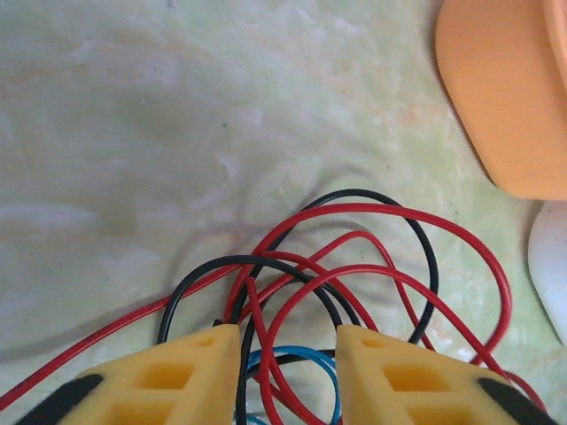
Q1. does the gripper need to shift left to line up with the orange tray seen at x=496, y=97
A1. No.

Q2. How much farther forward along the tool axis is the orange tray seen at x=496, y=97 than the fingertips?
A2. 11.7 cm.

